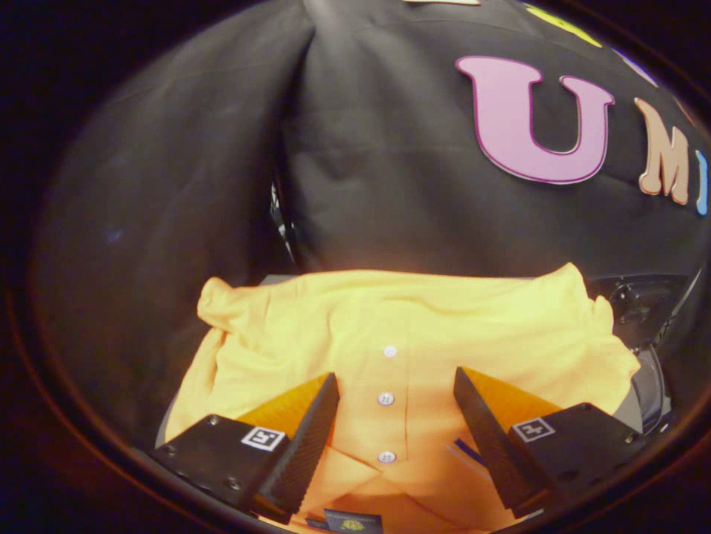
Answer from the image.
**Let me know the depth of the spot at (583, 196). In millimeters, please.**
About 285 millimeters

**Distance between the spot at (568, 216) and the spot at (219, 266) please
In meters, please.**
About 0.587 meters

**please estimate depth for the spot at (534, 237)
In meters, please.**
About 0.380 meters

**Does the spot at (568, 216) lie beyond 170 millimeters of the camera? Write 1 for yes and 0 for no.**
1

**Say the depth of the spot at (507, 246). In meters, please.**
About 0.412 meters

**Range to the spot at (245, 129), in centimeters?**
About 24.3 centimeters

